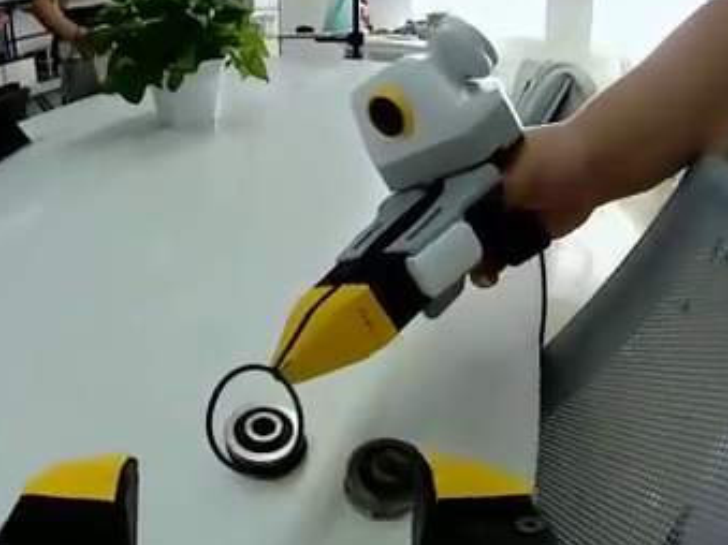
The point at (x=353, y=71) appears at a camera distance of 1404 mm.
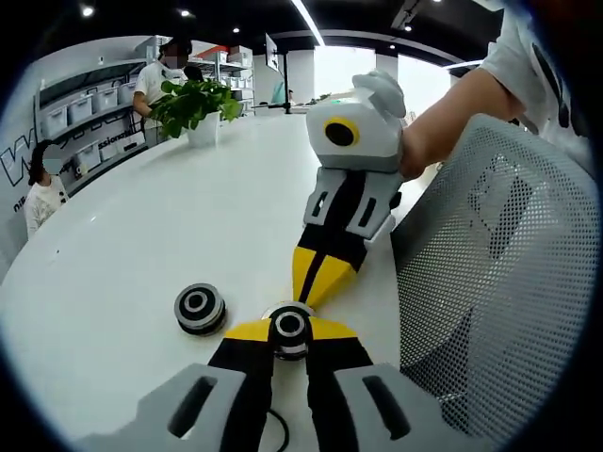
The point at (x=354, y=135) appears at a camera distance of 131 mm.
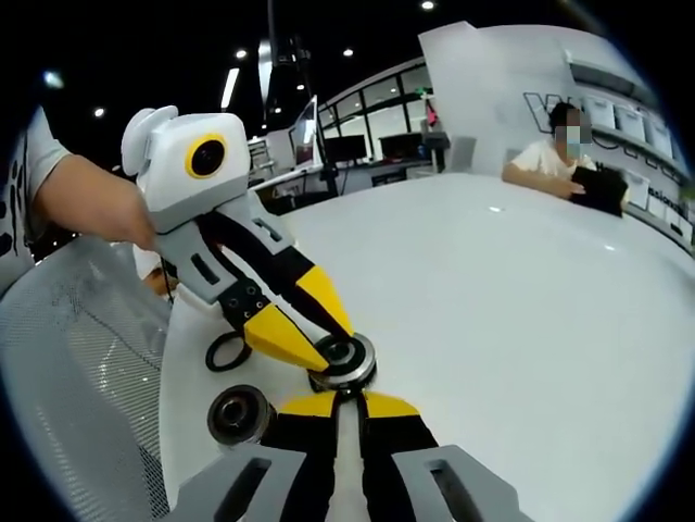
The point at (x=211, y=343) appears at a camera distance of 180 mm.
